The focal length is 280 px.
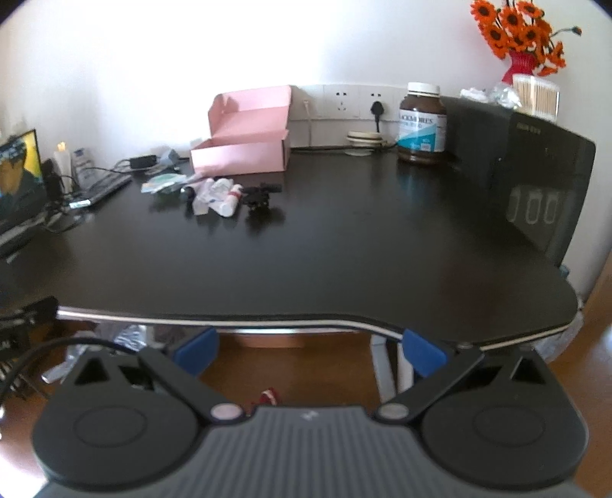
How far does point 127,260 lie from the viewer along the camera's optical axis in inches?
10.49

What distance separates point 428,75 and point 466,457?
2.522ft

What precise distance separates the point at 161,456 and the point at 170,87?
31.24 inches

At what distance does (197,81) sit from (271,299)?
647 mm

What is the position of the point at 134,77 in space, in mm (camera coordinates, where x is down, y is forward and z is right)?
(-499, 541, -470)

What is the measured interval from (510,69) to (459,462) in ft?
2.568

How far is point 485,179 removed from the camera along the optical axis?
410 millimetres

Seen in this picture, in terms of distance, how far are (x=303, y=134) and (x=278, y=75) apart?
0.165 m

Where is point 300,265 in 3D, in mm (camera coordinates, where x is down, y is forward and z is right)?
(3, 248, -6)

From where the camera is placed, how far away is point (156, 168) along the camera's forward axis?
0.602 m

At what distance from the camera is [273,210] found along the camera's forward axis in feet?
1.124

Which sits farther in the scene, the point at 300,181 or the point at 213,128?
the point at 213,128

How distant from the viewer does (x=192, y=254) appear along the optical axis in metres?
0.270

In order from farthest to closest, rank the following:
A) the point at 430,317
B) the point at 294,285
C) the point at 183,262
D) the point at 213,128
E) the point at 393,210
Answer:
the point at 213,128 > the point at 393,210 > the point at 183,262 > the point at 294,285 > the point at 430,317

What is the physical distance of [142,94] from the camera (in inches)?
22.51

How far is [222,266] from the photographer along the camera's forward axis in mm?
252

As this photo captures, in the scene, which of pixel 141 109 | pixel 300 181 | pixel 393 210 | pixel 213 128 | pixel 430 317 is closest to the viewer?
pixel 430 317

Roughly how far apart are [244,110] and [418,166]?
1.405 feet

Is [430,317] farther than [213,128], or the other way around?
[213,128]

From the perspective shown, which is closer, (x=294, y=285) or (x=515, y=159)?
(x=294, y=285)

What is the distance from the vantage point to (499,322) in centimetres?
17.9

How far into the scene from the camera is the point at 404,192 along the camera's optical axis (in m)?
0.387

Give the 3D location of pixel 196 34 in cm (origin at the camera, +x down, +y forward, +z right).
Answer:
(-56.6, 49.5, -27.5)
